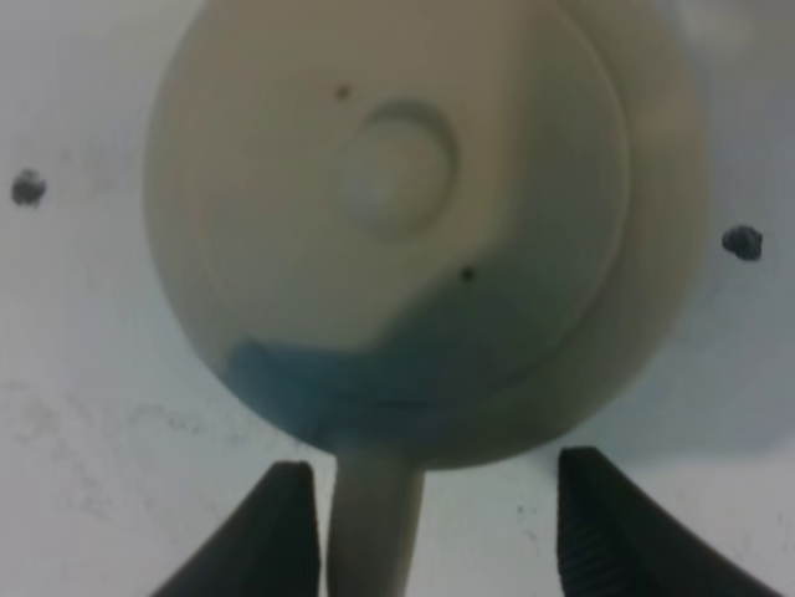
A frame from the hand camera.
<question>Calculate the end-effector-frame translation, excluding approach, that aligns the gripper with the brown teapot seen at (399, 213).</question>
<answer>Left 0.1 cm / up 2.9 cm.</answer>
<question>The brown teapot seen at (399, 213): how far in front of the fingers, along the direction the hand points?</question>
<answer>Roughly 5.4 cm.</answer>
